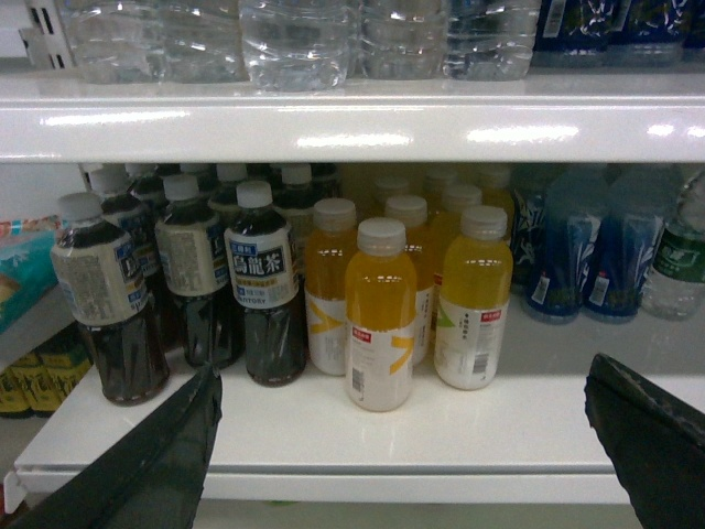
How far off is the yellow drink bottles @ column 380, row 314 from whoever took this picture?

It's about 372 millimetres away.

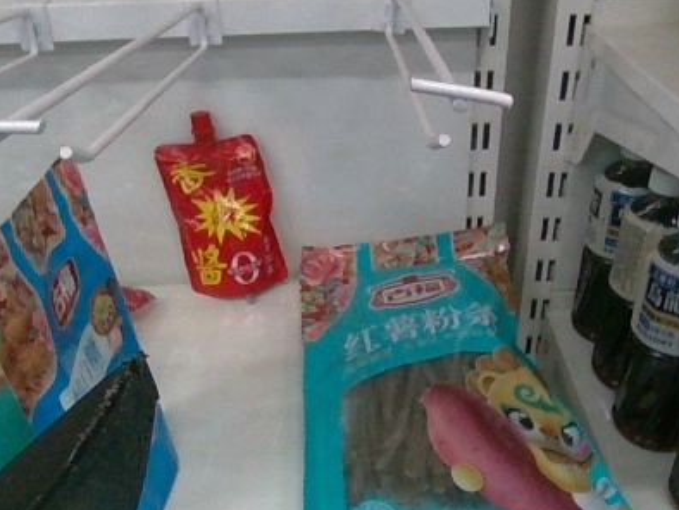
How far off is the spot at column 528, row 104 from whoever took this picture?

It's about 651 millimetres away.

